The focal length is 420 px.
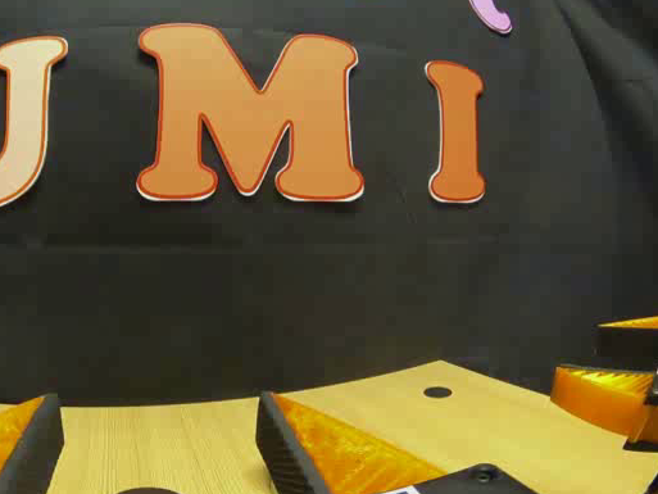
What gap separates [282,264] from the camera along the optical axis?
0.65 metres

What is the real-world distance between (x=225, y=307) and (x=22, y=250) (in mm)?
327

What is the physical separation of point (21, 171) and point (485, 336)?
905 millimetres

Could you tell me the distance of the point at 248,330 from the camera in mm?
634

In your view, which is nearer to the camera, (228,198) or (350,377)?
(228,198)

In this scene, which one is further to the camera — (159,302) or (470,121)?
(470,121)

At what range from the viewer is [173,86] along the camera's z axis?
540 millimetres

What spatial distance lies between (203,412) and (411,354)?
42.4 cm

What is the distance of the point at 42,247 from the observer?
0.48 metres

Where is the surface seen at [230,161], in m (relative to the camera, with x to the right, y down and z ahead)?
(-0.143, -0.146, 0.588)

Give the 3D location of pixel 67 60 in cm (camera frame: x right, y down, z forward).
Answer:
(-36.4, -32.7, 46.3)

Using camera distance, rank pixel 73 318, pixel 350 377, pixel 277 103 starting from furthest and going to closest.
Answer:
pixel 350 377
pixel 277 103
pixel 73 318

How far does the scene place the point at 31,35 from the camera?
429 millimetres

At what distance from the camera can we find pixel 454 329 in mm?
808

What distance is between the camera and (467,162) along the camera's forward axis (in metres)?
0.76

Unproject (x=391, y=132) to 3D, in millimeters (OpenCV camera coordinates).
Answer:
(127, -227, 726)

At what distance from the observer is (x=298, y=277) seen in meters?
0.67

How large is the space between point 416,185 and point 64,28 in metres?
0.68

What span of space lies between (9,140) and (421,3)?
81.9cm

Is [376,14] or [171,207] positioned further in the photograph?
[376,14]

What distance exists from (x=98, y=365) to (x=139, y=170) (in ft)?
1.14

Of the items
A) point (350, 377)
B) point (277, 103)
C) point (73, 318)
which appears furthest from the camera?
point (350, 377)

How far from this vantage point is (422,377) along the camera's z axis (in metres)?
0.75
